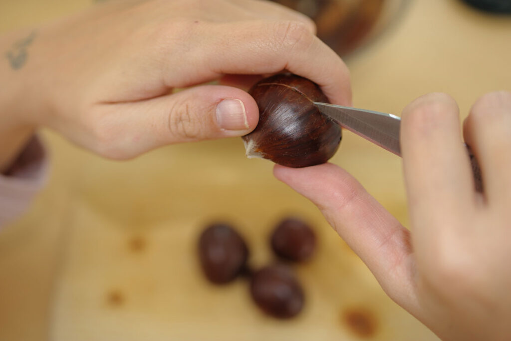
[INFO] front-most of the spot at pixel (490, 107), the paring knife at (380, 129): The spot at pixel (490, 107)
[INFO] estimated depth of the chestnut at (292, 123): 19 centimeters
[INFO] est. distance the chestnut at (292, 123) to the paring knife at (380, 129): 3 centimeters
